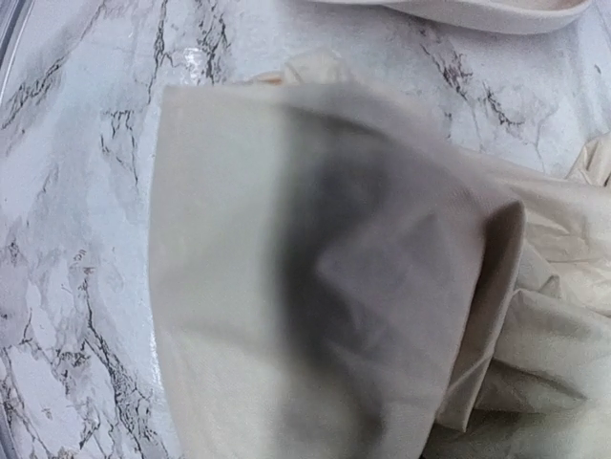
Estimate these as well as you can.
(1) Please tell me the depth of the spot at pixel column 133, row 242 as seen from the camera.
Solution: ~4.0 in
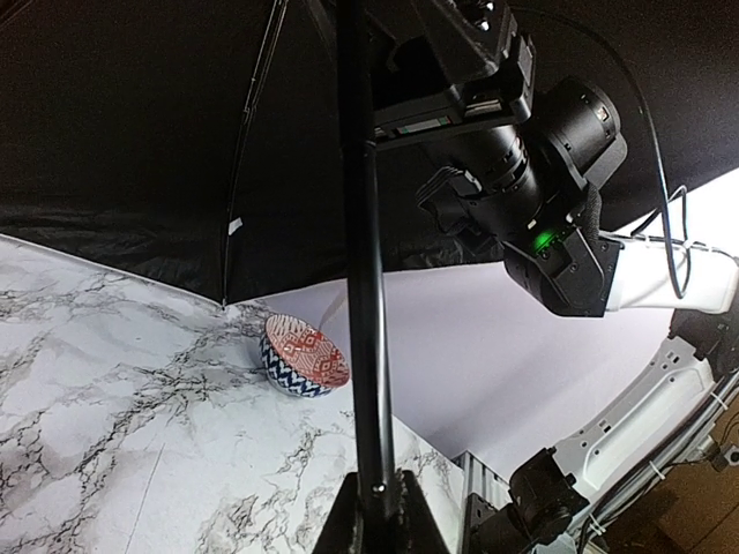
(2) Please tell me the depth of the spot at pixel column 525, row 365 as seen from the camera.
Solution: ~22.8 in
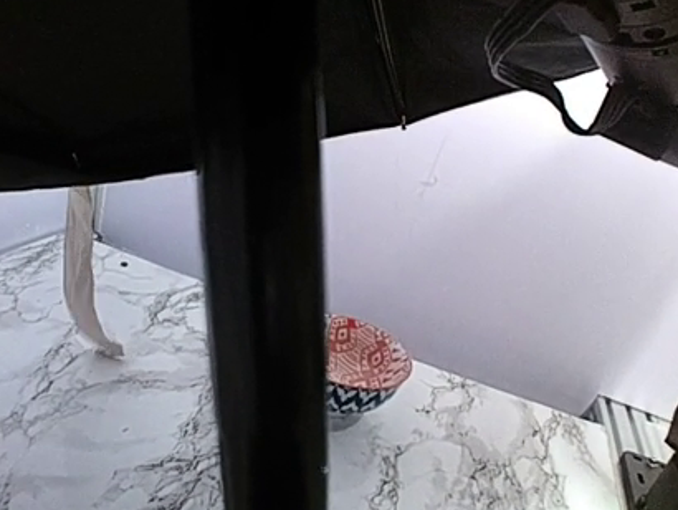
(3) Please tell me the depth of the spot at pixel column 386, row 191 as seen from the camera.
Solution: ~24.7 in
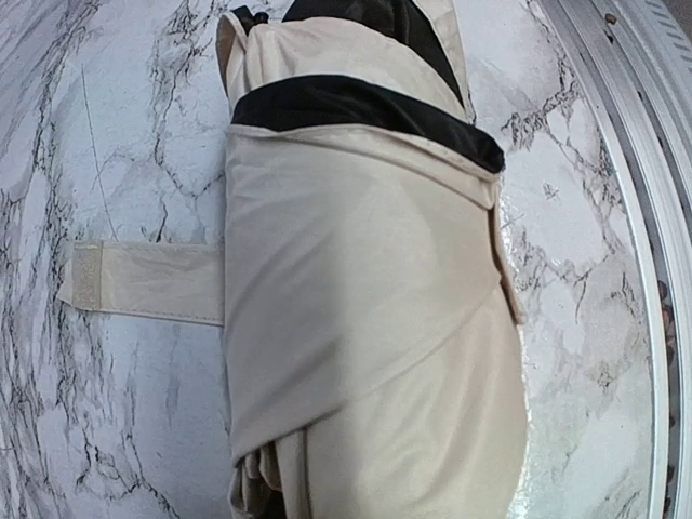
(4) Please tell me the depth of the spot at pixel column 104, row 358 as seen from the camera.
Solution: ~5.1 in
